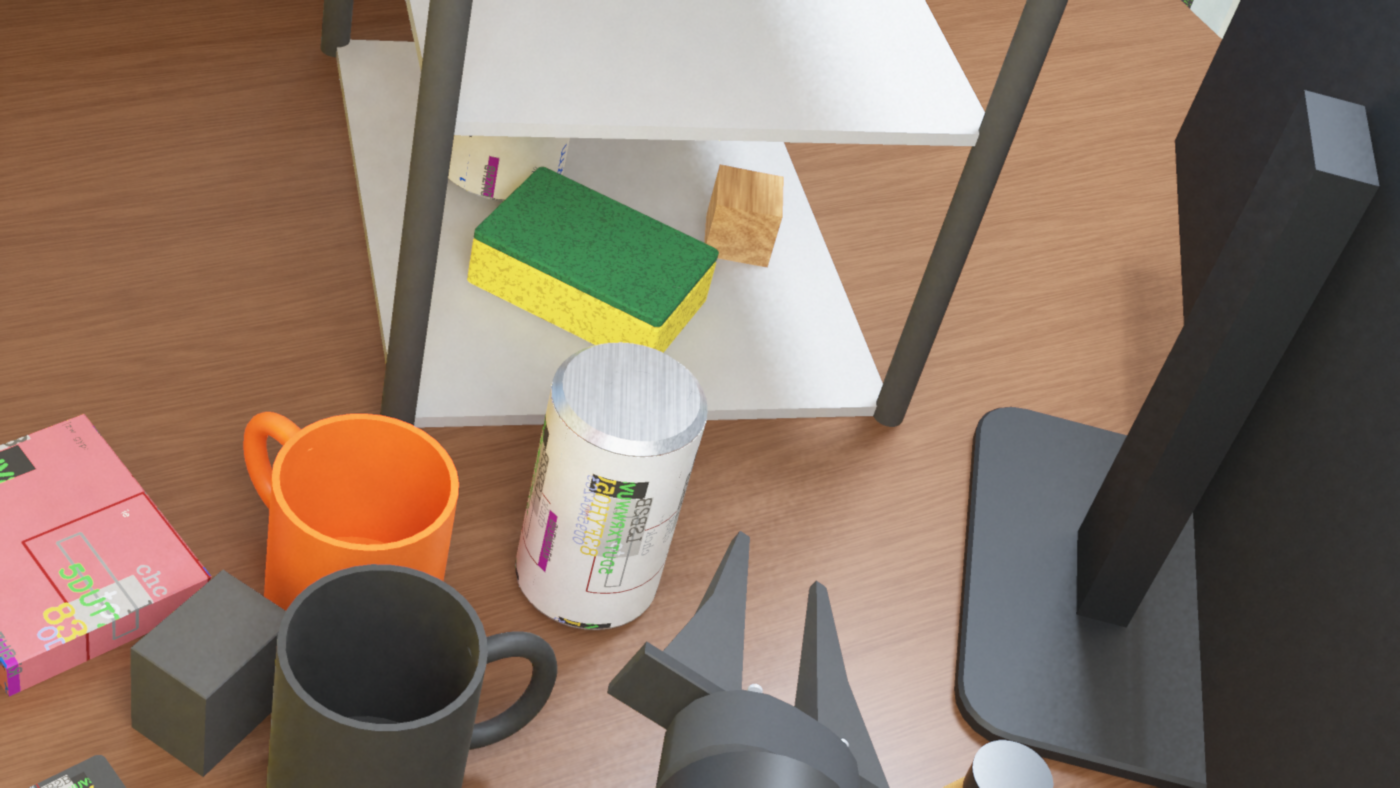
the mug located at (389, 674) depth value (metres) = 0.761
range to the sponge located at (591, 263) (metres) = 0.954
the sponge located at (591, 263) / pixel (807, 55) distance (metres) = 0.161
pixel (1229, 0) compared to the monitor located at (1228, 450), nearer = monitor located at (1228, 450)
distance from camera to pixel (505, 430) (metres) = 0.919
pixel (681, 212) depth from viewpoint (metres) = 1.057
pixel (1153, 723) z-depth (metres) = 0.856
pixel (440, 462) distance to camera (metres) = 0.791
